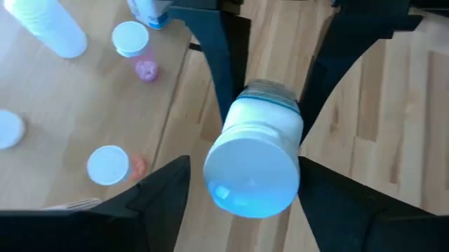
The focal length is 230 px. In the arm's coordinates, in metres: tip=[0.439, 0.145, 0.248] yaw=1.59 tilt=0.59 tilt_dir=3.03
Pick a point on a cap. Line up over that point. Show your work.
Cap: at (252, 171)
Where the gripper would land: (246, 167)
Error right in the picture: about -0.002 m
Error up in the picture: about -0.003 m
Picture right, in the arm's axes = (cos(yaw), sin(yaw)) = (cos(1.59), sin(1.59)) = (-0.019, 1.000)
Picture up, in the arm's axes = (-sin(yaw), cos(yaw)) = (-1.000, -0.019)
Move = error right * picture right + error up * picture up = -0.002 * (-0.019, 1.000) + (-0.003) * (-1.000, -0.019) = (0.003, -0.002) m
Target = tip + move = (0.439, 0.145) + (0.003, -0.002) = (0.442, 0.143) m
Length of the move = sqrt(0.003^2 + (-0.002)^2) = 0.004 m
Already lined up (within 0.02 m)? 0.004 < 0.02, so yes
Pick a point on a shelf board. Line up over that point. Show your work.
Shelf board: at (71, 119)
Where the gripper would land: (246, 167)
Error right in the picture: about -0.147 m
Error up in the picture: about 0.050 m
Picture right, in the arm's axes = (cos(yaw), sin(yaw)) = (cos(1.59), sin(1.59)) = (-0.019, 1.000)
Picture up, in the arm's axes = (-sin(yaw), cos(yaw)) = (-1.000, -0.019)
Move = error right * picture right + error up * picture up = -0.147 * (-0.019, 1.000) + 0.050 * (-1.000, -0.019) = (-0.047, -0.148) m
Target = tip + move = (0.439, 0.145) + (-0.047, -0.148) = (0.392, -0.003) m
Length of the move = sqrt((-0.047)^2 + (-0.148)^2) = 0.155 m
Already lined up (within 0.02 m)? 0.155 >= 0.02, so no
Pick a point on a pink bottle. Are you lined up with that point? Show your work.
Pink bottle: at (134, 45)
Where the gripper would land: (246, 167)
Error right in the picture: about -0.075 m
Error up in the picture: about 0.093 m
Picture right, in the arm's axes = (cos(yaw), sin(yaw)) = (cos(1.59), sin(1.59)) = (-0.019, 1.000)
Picture up, in the arm's axes = (-sin(yaw), cos(yaw)) = (-1.000, -0.019)
Move = error right * picture right + error up * picture up = -0.075 * (-0.019, 1.000) + 0.093 * (-1.000, -0.019) = (-0.092, -0.077) m
Target = tip + move = (0.439, 0.145) + (-0.092, -0.077) = (0.347, 0.068) m
Length of the move = sqrt((-0.092)^2 + (-0.077)^2) = 0.120 m
Lined up (within 0.02 m)? 0.120 >= 0.02, so no
